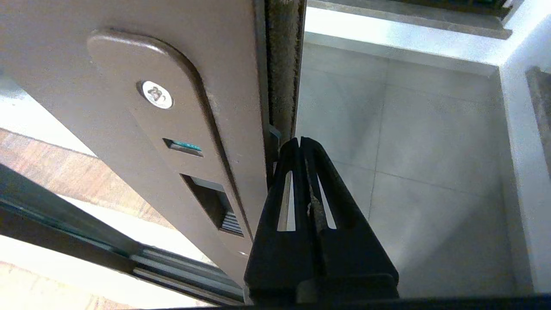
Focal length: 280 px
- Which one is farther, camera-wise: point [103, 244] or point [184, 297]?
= point [184, 297]
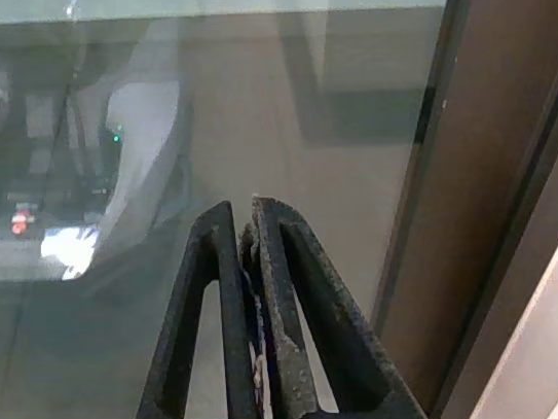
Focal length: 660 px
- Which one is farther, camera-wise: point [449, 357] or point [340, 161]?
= point [449, 357]
